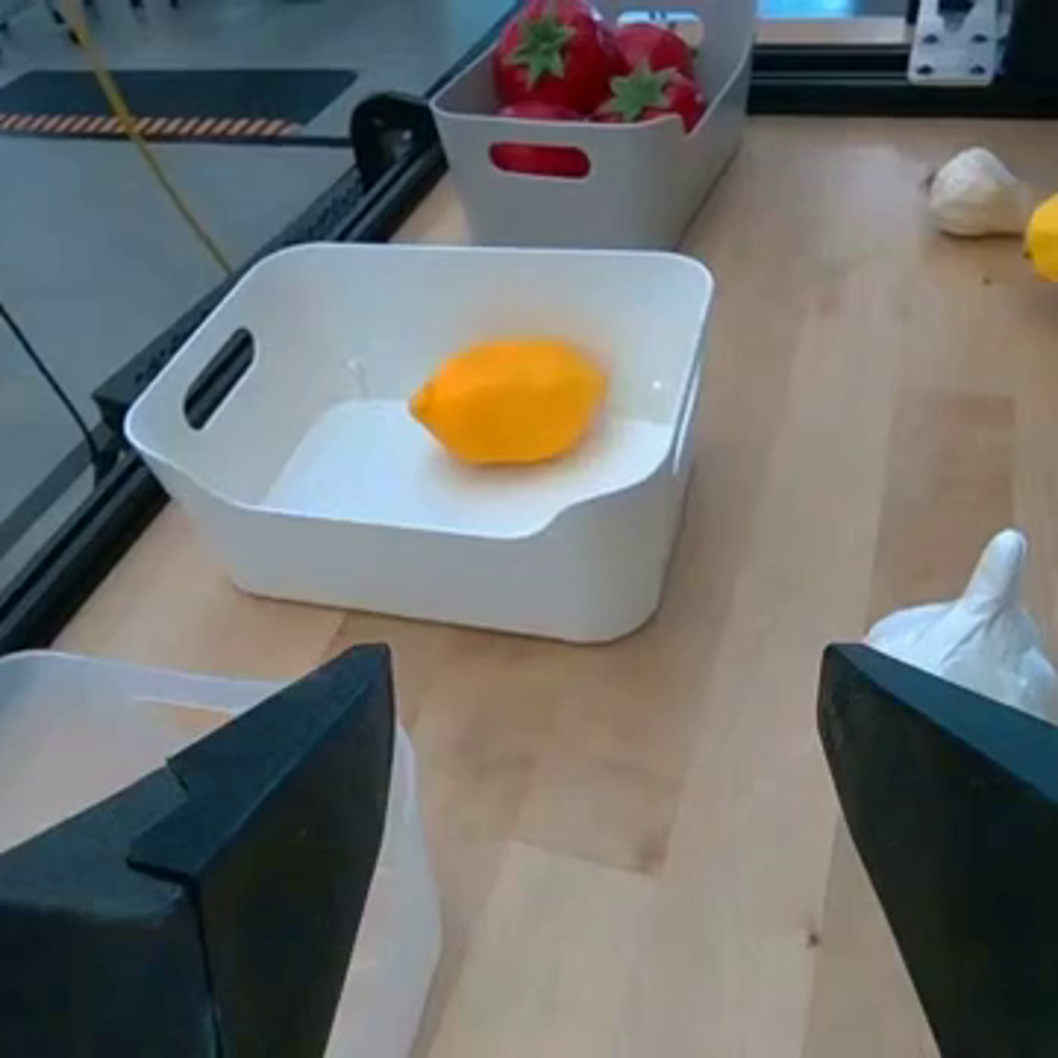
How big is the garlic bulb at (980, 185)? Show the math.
Real size ≈ 4.2 cm
Opposite edges: (980, 148), (980, 233)
Apparent size = 233 − 148 = 85 px
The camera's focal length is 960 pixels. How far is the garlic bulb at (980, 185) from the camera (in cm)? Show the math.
Depth = focal length × real size ÷ apparent size = 960 × 4.2 ÷ 85 = 47.4 cm
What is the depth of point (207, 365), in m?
0.396
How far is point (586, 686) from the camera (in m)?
0.330
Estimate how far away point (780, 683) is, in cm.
32.1
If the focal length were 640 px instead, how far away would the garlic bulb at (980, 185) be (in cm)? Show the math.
Depth = focal length × real size ÷ apparent size = 640 × 4.2 ÷ 85 = 31.6 cm
